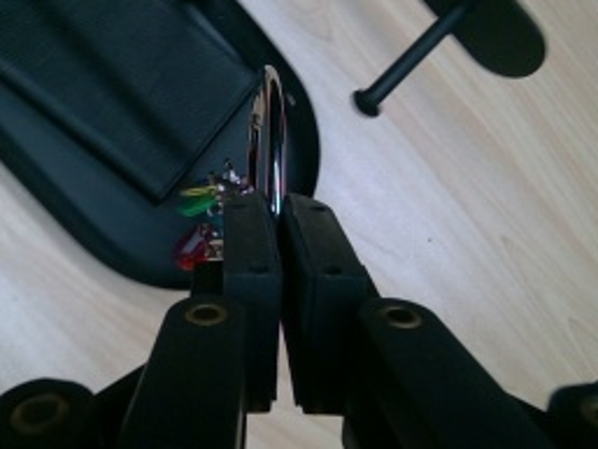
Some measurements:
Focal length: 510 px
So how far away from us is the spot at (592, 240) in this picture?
approx. 37.8 centimetres
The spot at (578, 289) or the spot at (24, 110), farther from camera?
the spot at (578, 289)
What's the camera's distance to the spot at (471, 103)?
approx. 35.1 centimetres
